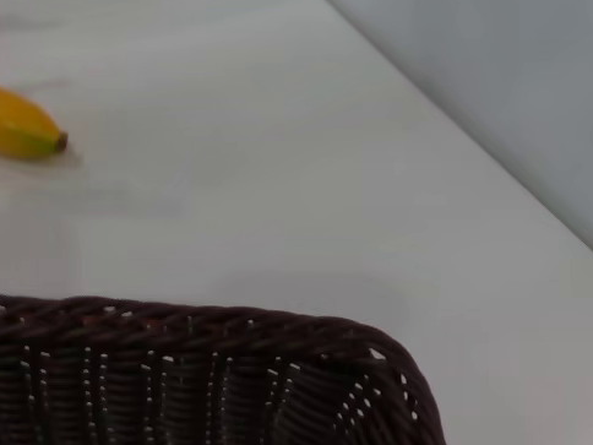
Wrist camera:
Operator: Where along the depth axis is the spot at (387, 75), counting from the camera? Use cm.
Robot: 54.3 cm
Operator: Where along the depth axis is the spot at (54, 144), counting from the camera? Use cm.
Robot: 43.9 cm
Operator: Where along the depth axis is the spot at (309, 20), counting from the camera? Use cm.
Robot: 56.8 cm
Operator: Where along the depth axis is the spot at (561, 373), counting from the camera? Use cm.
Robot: 40.1 cm
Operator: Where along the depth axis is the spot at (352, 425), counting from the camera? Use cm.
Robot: 28.6 cm
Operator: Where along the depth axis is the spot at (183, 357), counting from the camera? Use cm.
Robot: 28.2 cm
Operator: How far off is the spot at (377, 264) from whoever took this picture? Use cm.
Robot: 42.7 cm
